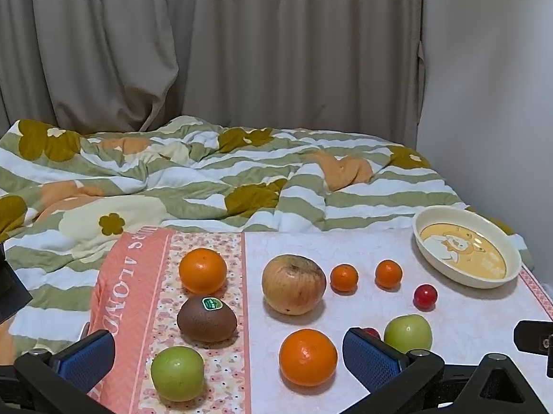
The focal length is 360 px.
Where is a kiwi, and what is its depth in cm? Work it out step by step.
Location: (204, 318)
Opposite edges: (176, 318), (236, 321)
Size in pixels = √((236 − 176)² + (321 − 318)²) = 60 px
Physical size ≈ 6.4 cm
Distance from the camera = focal length × physical size ÷ size in pixels = 360 × 6.4 ÷ 60 = 38.4 cm
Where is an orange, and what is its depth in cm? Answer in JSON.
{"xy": [307, 352], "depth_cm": 31.9}
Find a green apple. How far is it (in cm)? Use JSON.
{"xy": [175, 368], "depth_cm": 30.3}
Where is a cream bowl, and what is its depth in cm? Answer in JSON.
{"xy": [471, 222], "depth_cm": 52.5}
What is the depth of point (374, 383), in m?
0.11
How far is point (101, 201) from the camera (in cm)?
91.3
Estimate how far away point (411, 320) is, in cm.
33.1
